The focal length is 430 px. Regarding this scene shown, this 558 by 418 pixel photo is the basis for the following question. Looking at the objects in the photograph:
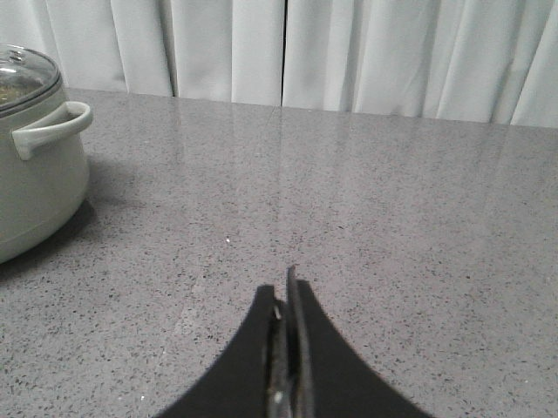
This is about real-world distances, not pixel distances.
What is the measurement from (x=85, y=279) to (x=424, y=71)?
58.4 cm

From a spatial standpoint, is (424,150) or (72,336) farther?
(424,150)

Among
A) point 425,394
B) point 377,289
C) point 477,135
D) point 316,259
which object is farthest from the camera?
point 477,135

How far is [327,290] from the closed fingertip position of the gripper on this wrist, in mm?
256

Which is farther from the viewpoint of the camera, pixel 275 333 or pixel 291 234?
pixel 291 234

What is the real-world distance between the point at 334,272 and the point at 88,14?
62.5 cm

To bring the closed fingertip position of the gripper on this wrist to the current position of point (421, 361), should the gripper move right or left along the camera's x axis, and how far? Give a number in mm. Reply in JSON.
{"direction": "right", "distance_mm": 100}

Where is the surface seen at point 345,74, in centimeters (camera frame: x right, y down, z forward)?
(11.5, -20.7, 71.5)

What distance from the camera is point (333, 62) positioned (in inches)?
27.85

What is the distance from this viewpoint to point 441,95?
711 millimetres

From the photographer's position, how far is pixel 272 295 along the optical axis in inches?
4.13

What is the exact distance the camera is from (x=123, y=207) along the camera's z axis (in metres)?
0.46

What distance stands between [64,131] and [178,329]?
0.18 m

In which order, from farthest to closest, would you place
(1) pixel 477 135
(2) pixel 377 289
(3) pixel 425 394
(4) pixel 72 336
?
1. (1) pixel 477 135
2. (2) pixel 377 289
3. (4) pixel 72 336
4. (3) pixel 425 394

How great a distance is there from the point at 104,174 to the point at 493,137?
1.870 feet

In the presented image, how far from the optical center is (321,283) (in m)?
0.37

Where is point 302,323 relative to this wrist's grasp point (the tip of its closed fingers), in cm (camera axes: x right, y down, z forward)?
(0.3, -0.6, -2.7)

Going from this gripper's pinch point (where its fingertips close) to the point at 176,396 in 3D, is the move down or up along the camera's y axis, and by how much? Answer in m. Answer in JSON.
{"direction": "down", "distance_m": 0.095}

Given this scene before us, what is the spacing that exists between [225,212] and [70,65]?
0.52 meters

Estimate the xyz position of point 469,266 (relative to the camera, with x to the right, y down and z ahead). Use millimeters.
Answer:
(179, 62, 400)

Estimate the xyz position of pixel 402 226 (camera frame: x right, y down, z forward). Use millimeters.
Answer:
(132, 29, 451)

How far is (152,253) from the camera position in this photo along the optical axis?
0.40 metres

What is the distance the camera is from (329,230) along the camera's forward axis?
1.445 feet

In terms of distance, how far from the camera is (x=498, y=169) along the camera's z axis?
575 millimetres

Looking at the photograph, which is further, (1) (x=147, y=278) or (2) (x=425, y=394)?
(1) (x=147, y=278)

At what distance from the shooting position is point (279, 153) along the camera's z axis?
1.947ft

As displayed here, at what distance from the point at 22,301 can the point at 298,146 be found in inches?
15.42
